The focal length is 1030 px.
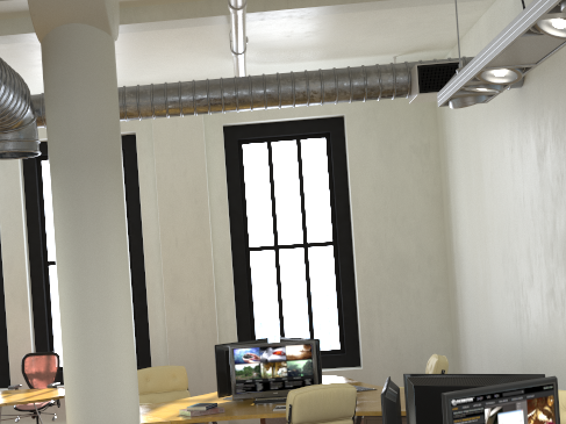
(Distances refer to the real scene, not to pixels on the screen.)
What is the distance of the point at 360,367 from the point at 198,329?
86.9 inches

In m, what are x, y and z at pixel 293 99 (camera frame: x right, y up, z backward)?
(0.08, 1.02, -9.59)

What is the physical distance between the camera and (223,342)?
44.2ft

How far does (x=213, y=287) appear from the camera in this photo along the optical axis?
13.3 metres

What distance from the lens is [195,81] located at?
960 cm

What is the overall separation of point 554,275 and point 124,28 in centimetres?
439

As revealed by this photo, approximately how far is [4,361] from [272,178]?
14.4ft

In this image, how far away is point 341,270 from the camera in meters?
13.8

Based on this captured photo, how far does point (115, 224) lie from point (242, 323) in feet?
22.5

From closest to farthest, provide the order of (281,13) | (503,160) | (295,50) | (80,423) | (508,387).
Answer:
(508,387) → (80,423) → (281,13) → (503,160) → (295,50)

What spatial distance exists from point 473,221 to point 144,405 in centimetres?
445

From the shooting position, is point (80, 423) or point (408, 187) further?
point (408, 187)

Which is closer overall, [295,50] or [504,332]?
[504,332]

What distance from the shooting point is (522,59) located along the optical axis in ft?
17.7

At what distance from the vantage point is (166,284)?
13257 mm

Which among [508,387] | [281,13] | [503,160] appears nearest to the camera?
[508,387]

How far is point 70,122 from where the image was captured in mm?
6954

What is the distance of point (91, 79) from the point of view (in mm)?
6997

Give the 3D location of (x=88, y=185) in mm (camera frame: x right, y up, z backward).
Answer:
(-1318, 185, -6928)

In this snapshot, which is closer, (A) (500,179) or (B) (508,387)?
(B) (508,387)

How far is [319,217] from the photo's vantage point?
2168 cm

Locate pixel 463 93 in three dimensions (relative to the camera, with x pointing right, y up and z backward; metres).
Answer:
(1.03, 0.68, -6.26)

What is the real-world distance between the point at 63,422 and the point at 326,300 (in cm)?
913
